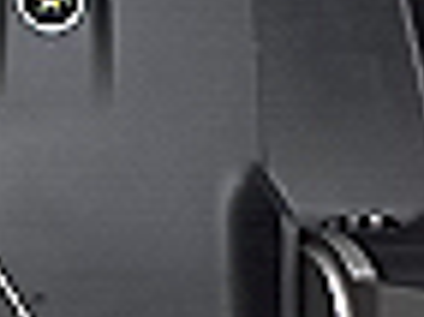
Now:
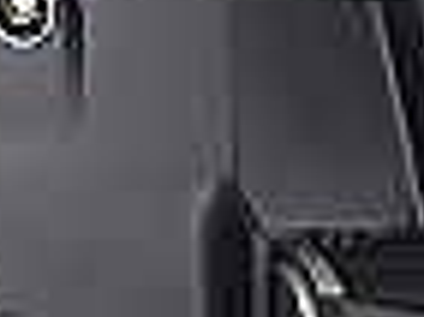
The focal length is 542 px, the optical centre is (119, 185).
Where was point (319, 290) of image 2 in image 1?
[349, 271]
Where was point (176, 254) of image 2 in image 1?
[204, 238]
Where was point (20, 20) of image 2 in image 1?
[50, 8]
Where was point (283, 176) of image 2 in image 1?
[310, 163]
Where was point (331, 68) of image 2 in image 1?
[358, 56]
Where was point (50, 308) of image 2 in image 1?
[80, 290]
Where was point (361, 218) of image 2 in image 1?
[388, 204]
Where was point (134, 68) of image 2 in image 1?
[162, 55]
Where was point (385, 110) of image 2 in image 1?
[412, 98]
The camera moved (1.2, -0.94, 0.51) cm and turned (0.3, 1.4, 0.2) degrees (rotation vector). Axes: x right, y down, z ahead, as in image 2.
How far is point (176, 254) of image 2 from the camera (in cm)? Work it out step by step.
Match in image 1: (204, 238)
Lens distortion: small
Corrected for the turn = (204, 238) rotated by (-0.3, -1.4, -0.2) degrees = (191, 240)
Disparity in x = 191 - 176 = 15 px
Pixels from centre = 191 - 119 = 72 px
Depth = (focal length · move right - pixels from centre · move ahead) / disparity = (542 · 1.2 - 72 · 0.51) / 15 = (650.4 - 36.72) / 15 = 613.68 / 15 = 40.9 cm
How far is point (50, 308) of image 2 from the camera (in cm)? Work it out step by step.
Match in image 1: (80, 290)
Lens distortion: small
Corrected for the turn = (80, 290) rotated by (-0.3, -1.4, -0.2) degrees = (67, 293)
Disparity in x = 67 - 50 = 17 px
Pixels from centre = 67 - 119 = -52 px
Depth = (focal length · move right - pixels from centre · move ahead) / disparity = (542 · 1.2 - (-52) · 0.51) / 17 = (650.4 - (-26.52)) / 17 = 676.92 / 17 = 39.8 cm
